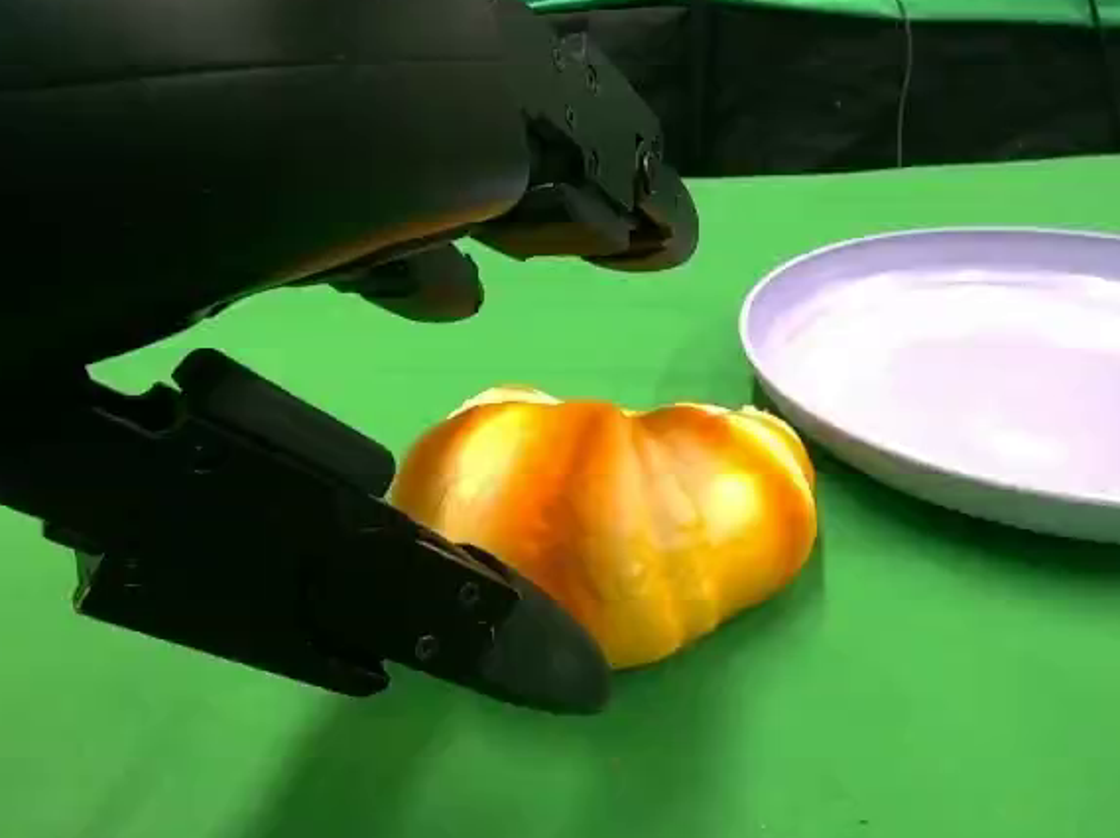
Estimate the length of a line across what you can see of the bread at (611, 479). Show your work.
Actual size: about 9.1 cm
Edges: (490, 389), (768, 596)
Size in pixels = sqrt((768 - 490)^2 + (596 - 389)^2) = 347 px
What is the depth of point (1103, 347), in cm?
27.2
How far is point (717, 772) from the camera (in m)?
0.146
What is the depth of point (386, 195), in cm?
7.3
